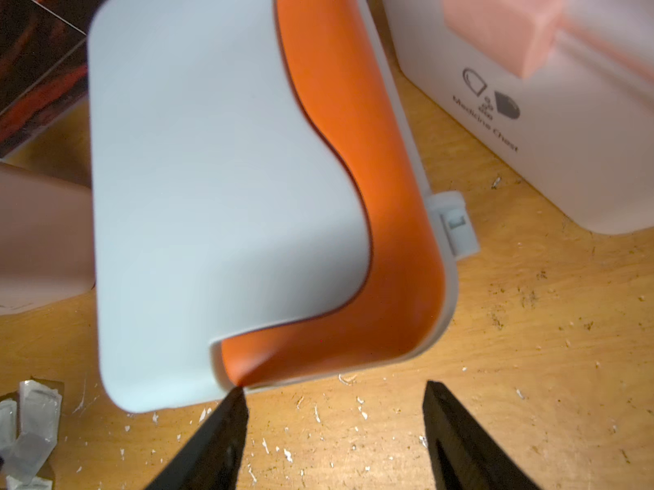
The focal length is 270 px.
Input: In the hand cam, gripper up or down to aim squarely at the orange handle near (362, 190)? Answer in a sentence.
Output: In image space, the end effector points at the orange handle near (362, 190) after moving up.
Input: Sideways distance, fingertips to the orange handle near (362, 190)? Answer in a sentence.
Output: In the left-right direction, the orange handle near (362, 190) is displaced from the claw by 9 mm right.
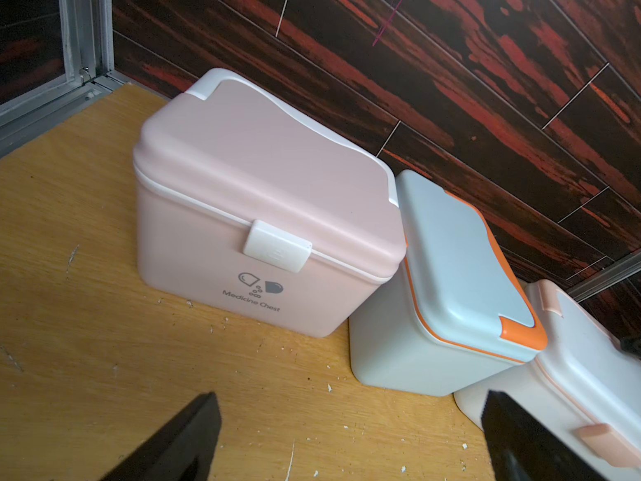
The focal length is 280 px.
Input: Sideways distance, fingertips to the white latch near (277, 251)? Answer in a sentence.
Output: In the left-right direction, the white latch near (277, 251) is displaced from the claw by 52 mm left.
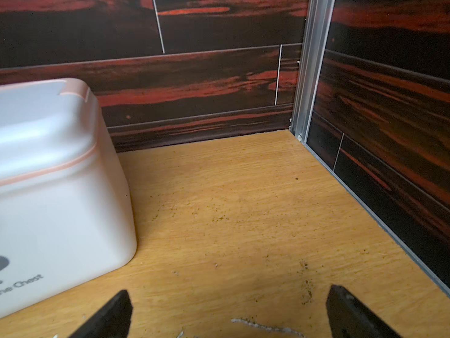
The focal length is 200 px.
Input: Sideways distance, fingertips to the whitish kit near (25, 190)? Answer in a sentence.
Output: In the left-right direction, the whitish kit near (25, 190) is displaced from the claw by 140 mm left.
